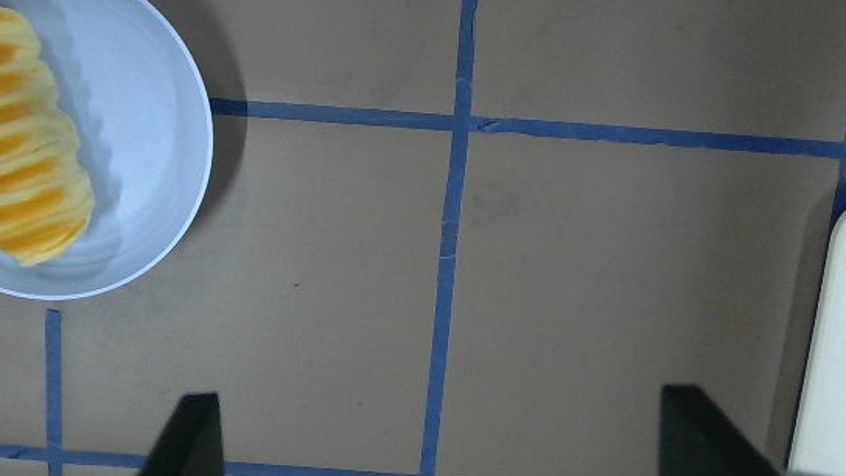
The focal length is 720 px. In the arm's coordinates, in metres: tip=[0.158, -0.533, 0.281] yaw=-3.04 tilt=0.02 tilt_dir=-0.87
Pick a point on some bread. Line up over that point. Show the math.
Bread: pixel (14, 143)
Where the gripper would land: (407, 192)
Offset right in the image: about -0.218 m
Offset up in the image: about 0.040 m
Image right, in the arm's axes = (cos(yaw), sin(yaw)) = (cos(-3.04), sin(-3.04)) = (-0.995, -0.101)
Image up, in the arm's axes = (-sin(yaw), cos(yaw)) = (0.101, -0.995)
Move = offset right * image right + offset up * image up = -0.218 * (-0.995, -0.101) + 0.040 * (0.101, -0.995) = (0.221, -0.018) m
New position = tip + move = (0.158, -0.533) + (0.221, -0.018) = (0.379, -0.551) m
Distance to move = sqrt(0.221^2 + (-0.018)^2) = 0.222 m
Lined up before the move (within 0.02 m)? 0.222 >= 0.02, so no
